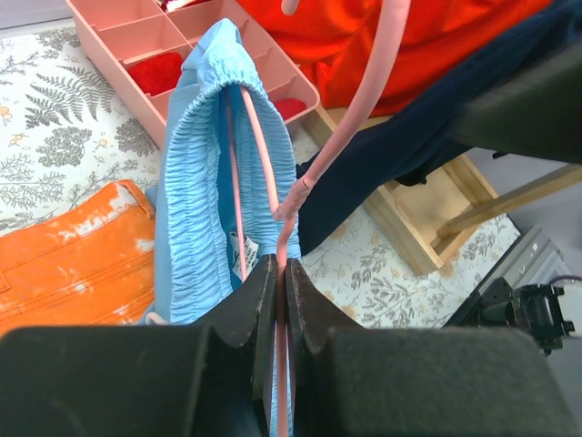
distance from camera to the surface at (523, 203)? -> Approximately 49.6 centimeters.
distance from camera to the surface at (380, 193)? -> Approximately 56.2 centimeters.
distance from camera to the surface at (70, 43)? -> Approximately 52.0 centimeters.
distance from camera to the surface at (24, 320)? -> Approximately 35.0 centimeters.
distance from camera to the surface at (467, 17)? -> Approximately 50.2 centimeters.
